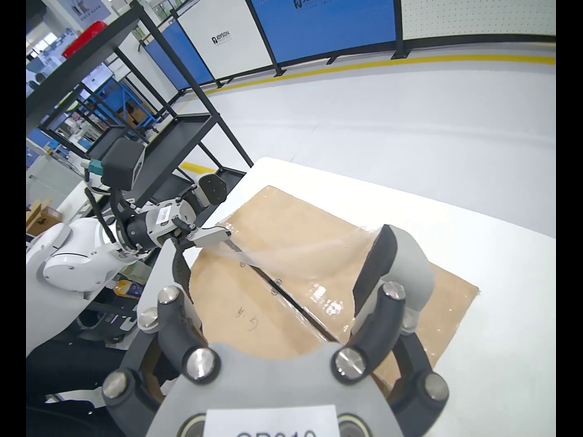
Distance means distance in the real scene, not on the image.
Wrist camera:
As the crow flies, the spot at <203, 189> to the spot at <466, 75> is 203.7 centimetres.
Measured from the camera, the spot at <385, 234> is 9.3 centimetres away.
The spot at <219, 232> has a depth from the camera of 26.7 centimetres.
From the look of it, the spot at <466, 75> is 134.4 centimetres from the camera.
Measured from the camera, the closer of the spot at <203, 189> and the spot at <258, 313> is the spot at <258, 313>.
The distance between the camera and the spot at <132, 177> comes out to 23.8 centimetres.
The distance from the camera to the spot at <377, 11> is 159.4 centimetres.
